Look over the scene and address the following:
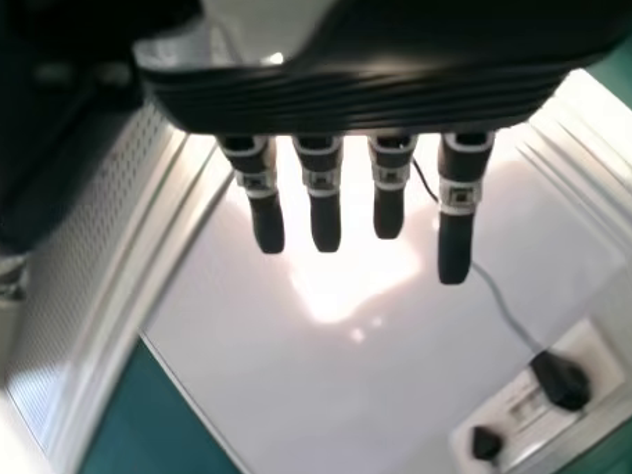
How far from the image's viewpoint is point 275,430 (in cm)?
77.3

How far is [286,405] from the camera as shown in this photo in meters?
0.752

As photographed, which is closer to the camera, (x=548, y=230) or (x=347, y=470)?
(x=548, y=230)

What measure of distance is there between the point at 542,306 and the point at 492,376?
0.342ft

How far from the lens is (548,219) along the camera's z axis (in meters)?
0.531

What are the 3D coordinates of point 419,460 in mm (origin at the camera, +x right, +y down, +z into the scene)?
(127, 279, 605)

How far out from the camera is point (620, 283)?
471mm

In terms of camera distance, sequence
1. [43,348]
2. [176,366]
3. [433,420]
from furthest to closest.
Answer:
[43,348] > [176,366] > [433,420]

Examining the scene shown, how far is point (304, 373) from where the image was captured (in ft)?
2.385

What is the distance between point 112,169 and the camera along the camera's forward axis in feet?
2.842

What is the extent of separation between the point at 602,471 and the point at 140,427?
84.3 cm

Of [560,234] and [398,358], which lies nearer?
[560,234]

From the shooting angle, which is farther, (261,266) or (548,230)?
(261,266)

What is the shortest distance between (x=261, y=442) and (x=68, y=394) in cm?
55.4

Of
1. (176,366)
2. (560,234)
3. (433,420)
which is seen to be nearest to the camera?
(560,234)

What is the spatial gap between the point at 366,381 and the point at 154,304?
1.324 feet

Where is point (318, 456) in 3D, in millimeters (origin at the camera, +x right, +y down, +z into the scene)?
(1, 327, 736)

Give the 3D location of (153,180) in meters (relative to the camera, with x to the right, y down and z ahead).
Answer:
(-0.259, -0.091, 0.810)

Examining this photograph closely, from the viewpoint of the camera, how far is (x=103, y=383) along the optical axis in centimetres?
98.2

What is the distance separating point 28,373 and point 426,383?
3.406ft

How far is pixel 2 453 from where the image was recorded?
1.172 meters

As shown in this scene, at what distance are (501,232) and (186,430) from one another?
649 mm

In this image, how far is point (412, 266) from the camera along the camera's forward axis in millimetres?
619
